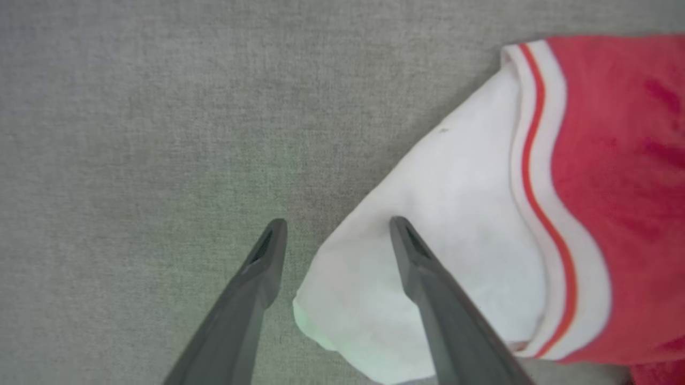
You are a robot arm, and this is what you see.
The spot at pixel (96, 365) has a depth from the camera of 13.2 cm.
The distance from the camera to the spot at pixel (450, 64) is 11.5 cm.
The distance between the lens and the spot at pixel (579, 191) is 11.2 cm.
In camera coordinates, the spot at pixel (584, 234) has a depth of 11.0 cm.
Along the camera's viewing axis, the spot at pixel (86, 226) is 12.4 cm out.
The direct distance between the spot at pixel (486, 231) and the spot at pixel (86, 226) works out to 18.7 cm.
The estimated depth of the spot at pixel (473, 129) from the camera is 10.8 cm.
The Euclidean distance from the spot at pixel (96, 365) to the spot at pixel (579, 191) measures 25.3 cm.
